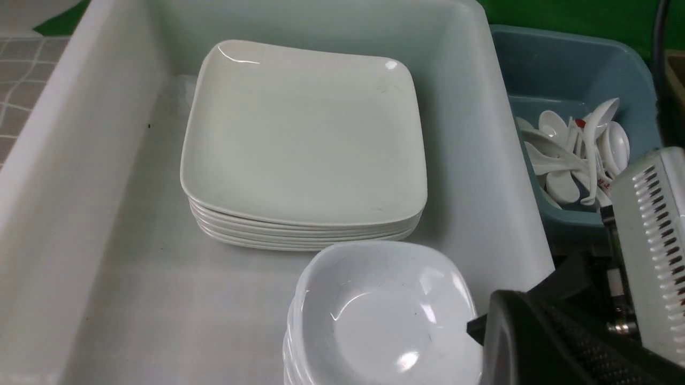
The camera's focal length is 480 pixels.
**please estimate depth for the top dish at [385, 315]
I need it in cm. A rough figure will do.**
about 35 cm

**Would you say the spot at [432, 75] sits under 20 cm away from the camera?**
no

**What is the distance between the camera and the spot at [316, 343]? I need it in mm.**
about 319 mm

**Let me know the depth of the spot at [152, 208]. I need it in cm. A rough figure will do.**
about 50 cm

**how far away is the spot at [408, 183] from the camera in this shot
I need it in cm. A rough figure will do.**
about 47 cm

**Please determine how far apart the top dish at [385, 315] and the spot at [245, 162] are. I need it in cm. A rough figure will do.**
about 21 cm

